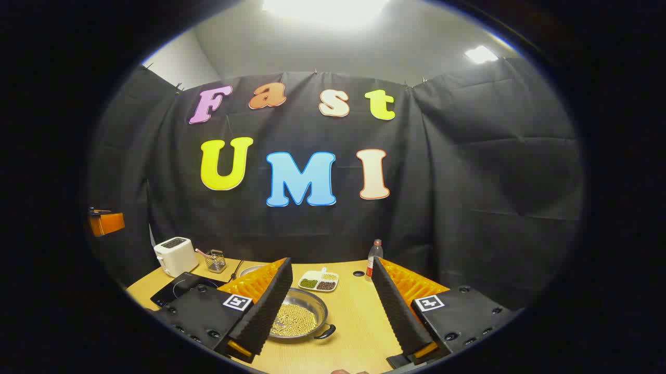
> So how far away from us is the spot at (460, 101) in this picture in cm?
63.8 centimetres
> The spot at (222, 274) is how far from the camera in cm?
56.1 centimetres
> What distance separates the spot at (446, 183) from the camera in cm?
78.2 centimetres
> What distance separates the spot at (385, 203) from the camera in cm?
91.3 centimetres
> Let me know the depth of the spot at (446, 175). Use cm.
78.5 centimetres
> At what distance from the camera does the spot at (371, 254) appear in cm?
64.1 centimetres
